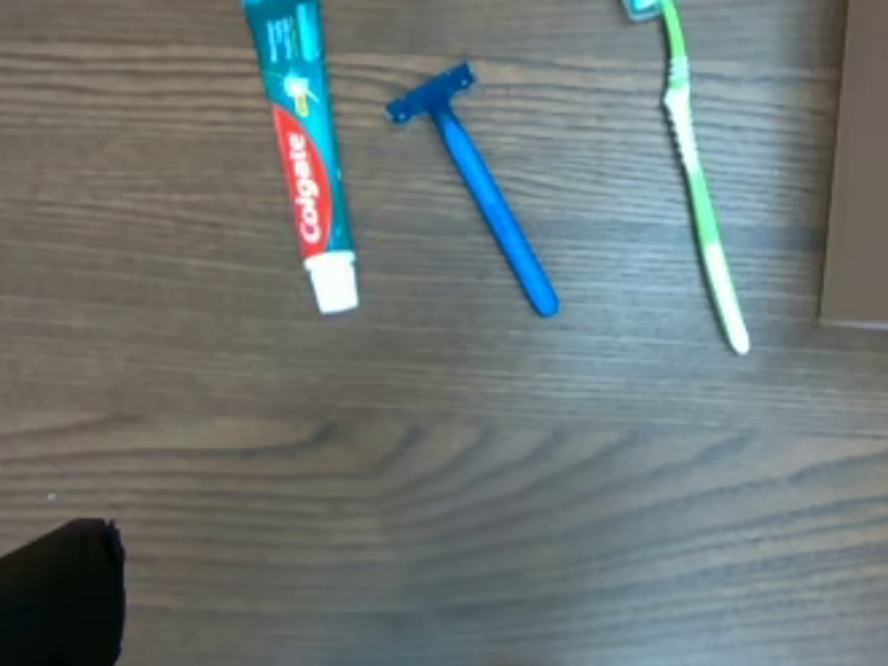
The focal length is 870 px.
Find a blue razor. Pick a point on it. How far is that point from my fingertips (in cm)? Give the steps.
Where the fingertips would meet: pixel (545, 565), depth ≈ 9.5 cm
Blue razor: pixel (430, 98), depth ≈ 37.4 cm
Ahead = object depth - fingertip depth = 37.4 - 9.5 = 27.9 cm
Right of the fingertips ≈ -5.2 cm
Down from the fingertips ≈ -10.2 cm
Distance = √(ahead² + right² + down²) = √(27.9² + (-5.2)² + (-10.2)²) = 30.2 cm
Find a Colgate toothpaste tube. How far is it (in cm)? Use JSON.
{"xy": [280, 9], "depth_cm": 37.8}
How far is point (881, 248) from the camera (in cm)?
32.5
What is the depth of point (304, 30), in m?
0.374
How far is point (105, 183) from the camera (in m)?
0.378
